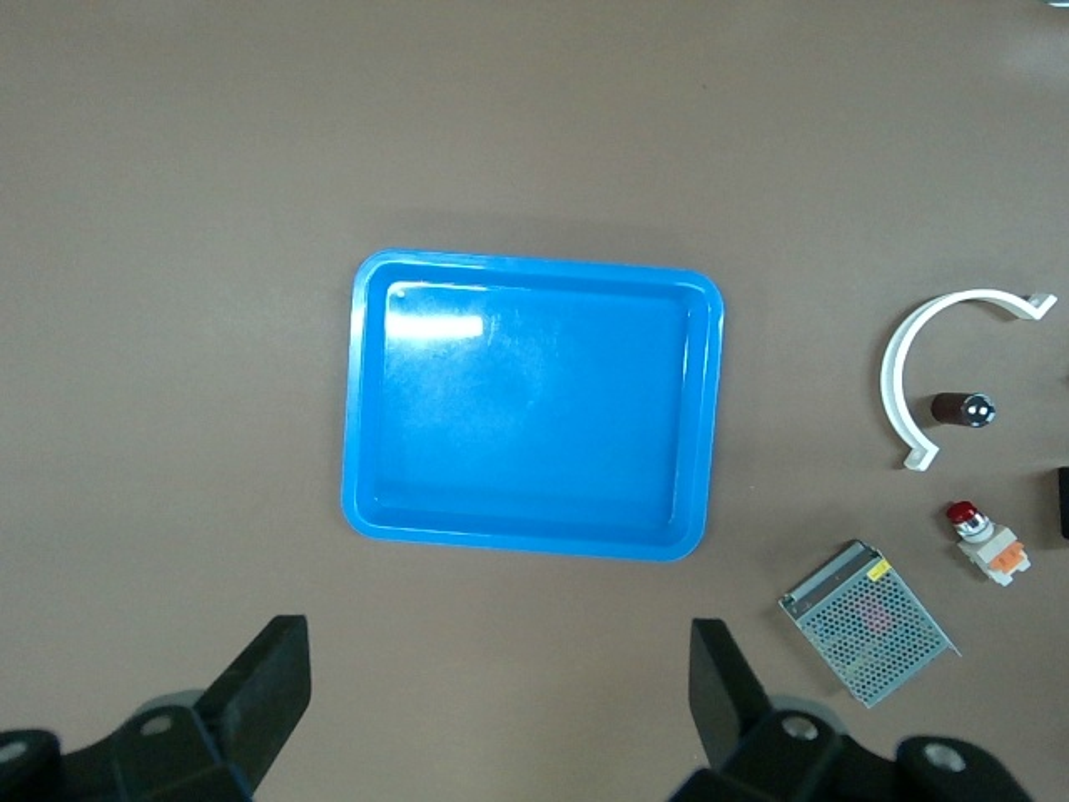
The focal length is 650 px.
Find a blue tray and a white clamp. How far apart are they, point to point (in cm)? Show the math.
Blue tray: at (531, 405), depth: about 61.2 cm
White clamp: at (1033, 308), depth: about 57.7 cm
Offset in the image plane: about 46.0 cm
Depth offset = 61.2 - 57.7 = 3.5 cm
Total distance = sqrt(offset in the image plane^2 + depth offset^2) = sqrt(46.0^2 + 3.5^2) = 46.1 cm
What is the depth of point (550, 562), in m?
0.622
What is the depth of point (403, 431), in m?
0.614
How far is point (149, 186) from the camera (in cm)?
60.2
